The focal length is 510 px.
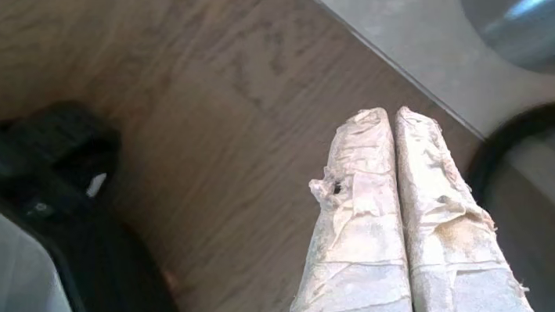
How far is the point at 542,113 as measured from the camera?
50.2 cm

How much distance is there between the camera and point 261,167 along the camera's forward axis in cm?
58.9

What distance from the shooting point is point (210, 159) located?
1.981 ft

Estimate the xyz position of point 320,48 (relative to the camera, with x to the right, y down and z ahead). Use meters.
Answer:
(0.049, -0.117, 0.550)

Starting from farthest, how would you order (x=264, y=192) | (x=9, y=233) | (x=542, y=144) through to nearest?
1. (x=264, y=192)
2. (x=542, y=144)
3. (x=9, y=233)

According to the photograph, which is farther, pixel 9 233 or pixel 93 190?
pixel 93 190

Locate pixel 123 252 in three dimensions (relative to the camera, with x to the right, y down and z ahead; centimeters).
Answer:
(-12.7, 8.1, 44.6)

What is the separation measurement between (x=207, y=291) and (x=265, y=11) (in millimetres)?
343

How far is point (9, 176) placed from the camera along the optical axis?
0.401 meters

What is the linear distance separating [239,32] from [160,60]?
0.322 feet

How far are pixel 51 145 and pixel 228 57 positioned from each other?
201 mm

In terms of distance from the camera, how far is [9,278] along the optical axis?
37.5 centimetres

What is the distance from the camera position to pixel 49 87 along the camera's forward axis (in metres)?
0.637

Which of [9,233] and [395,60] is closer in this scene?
[9,233]

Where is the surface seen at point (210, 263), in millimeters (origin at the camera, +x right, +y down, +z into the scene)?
(-78, 131, 629)

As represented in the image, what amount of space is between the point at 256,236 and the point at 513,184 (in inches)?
11.72

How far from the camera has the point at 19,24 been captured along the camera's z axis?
63.2 cm

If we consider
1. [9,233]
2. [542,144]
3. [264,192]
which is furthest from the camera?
[264,192]

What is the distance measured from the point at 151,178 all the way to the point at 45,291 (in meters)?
0.266

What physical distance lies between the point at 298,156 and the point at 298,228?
0.086 meters

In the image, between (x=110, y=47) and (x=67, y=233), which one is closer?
(x=67, y=233)

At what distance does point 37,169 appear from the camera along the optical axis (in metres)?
0.425

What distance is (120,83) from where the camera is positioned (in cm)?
61.4
